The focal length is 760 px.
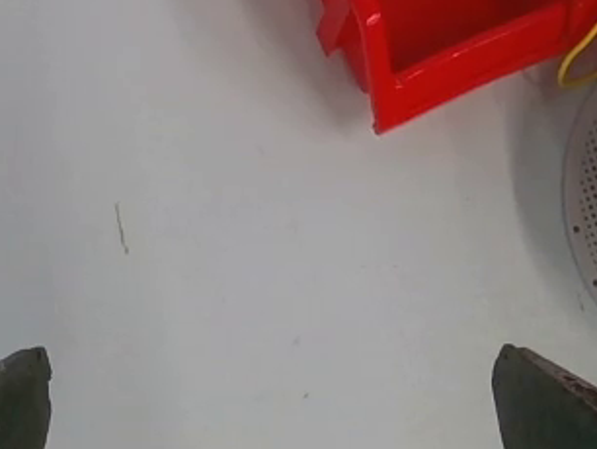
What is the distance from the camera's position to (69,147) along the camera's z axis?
0.377 metres

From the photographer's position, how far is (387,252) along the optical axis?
0.391 meters

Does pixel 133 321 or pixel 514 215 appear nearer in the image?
pixel 133 321

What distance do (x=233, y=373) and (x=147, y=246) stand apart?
0.076 m

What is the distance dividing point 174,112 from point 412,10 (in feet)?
0.439

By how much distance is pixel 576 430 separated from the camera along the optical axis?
109mm

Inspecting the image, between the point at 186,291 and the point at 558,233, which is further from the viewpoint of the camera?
the point at 558,233

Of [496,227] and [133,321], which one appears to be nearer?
[133,321]

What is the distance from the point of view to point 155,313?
374 millimetres

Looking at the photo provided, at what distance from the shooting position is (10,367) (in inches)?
5.08

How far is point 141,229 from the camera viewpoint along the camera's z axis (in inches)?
14.85

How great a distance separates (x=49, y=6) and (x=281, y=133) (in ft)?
0.432

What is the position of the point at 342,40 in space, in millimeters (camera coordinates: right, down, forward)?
(21, -88, 371)

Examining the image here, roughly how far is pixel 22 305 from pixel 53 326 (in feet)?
0.060

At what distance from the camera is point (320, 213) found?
0.389 m

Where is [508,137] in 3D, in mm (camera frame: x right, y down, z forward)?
(110, -45, 405)

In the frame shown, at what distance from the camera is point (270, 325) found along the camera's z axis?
0.380m

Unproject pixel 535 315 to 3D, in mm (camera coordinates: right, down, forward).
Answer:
(123, 48, 397)

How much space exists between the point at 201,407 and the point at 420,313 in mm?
120

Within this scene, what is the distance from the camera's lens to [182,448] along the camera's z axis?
36.9cm

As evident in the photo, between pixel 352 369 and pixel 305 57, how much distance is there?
0.161 m
